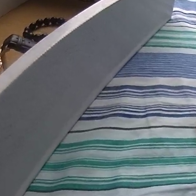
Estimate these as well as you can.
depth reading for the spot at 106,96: 0.26 metres.
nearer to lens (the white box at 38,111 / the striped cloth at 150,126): The white box.
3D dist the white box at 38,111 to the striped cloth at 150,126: 0.11 metres.
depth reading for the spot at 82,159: 0.21 metres.
